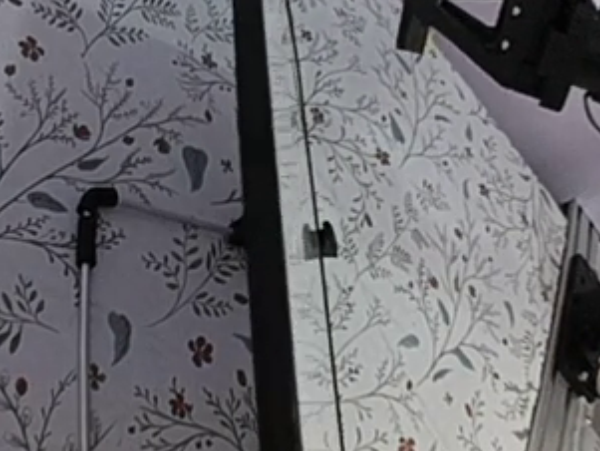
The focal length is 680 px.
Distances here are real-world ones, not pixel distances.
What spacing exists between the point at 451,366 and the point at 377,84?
272 mm

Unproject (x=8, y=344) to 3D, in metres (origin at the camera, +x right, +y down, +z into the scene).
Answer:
(-0.133, 0.057, 0.291)

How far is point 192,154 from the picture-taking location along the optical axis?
425 millimetres

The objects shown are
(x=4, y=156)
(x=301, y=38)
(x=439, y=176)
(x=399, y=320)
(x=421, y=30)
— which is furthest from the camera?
(x=439, y=176)

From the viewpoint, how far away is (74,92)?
0.379m

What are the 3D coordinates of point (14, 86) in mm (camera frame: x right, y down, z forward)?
(-159, -75, 350)

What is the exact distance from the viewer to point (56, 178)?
0.347 metres

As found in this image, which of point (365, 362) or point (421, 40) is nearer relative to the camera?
point (421, 40)

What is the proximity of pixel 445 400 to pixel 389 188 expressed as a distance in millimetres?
181

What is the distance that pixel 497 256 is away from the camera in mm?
646

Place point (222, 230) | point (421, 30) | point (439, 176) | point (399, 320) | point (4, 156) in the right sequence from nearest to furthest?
point (4, 156) → point (421, 30) → point (222, 230) → point (399, 320) → point (439, 176)

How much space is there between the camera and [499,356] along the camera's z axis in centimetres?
56.8

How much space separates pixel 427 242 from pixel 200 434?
293mm

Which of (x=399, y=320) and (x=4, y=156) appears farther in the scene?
(x=399, y=320)

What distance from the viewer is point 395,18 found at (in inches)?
28.58

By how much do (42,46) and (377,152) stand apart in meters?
0.302

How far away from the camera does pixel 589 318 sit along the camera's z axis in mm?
675

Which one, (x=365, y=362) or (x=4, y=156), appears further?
(x=365, y=362)

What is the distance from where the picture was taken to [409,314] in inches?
19.98

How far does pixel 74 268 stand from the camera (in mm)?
333

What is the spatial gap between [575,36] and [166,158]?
249mm

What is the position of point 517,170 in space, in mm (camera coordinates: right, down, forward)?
(256, -62, 772)

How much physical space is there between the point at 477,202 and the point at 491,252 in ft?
0.185
